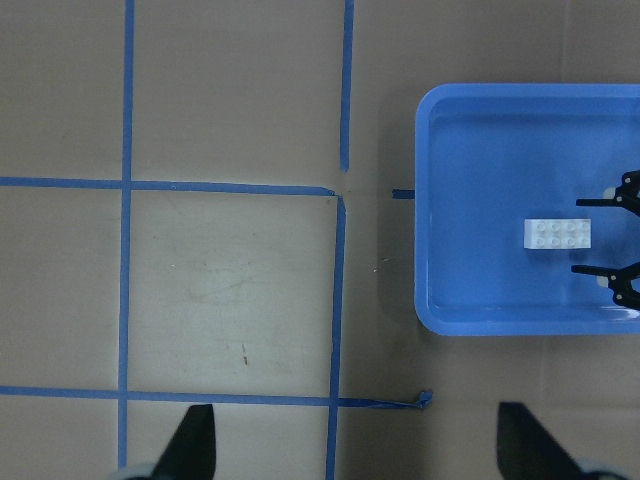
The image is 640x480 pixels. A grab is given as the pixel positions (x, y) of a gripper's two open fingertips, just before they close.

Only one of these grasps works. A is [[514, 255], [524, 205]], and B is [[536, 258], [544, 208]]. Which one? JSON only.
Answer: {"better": "B", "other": "slips"}

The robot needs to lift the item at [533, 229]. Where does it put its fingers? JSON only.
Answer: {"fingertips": [[553, 257], [554, 209]]}

